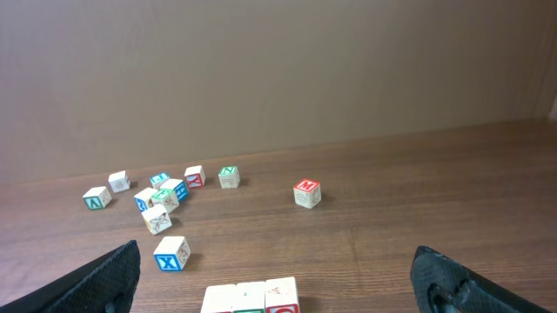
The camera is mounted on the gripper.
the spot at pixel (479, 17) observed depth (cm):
51.8
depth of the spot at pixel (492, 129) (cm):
57.7
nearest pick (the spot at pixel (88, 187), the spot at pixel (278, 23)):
spot at pixel (278, 23)
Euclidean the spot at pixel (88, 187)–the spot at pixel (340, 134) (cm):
56.4
